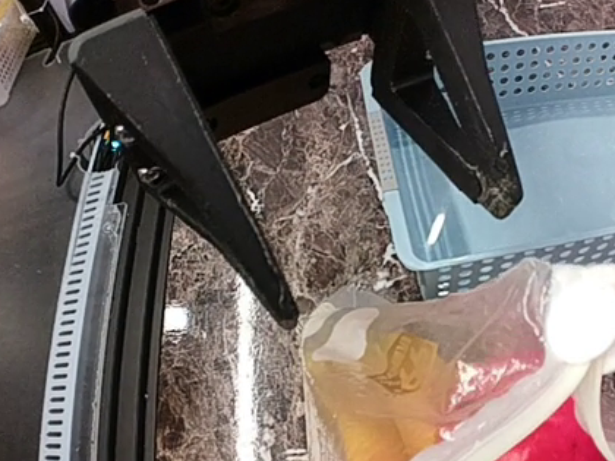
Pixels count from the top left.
So how far away from us is the spot at pixel (x=182, y=135) in this picture? Tell me briefly. 10.2 centimeters.
distance camera the spot at pixel (x=164, y=84)
Answer in a sentence. I'd say 10.2 centimeters.
The spot at pixel (x=164, y=84) to the spot at pixel (x=287, y=205), how far? Tell me briefly. Estimated: 35.7 centimeters.
By what amount is the spot at pixel (x=325, y=202) deeper than the spot at pixel (x=155, y=436)? Tell me briefly. by 8.0 centimeters
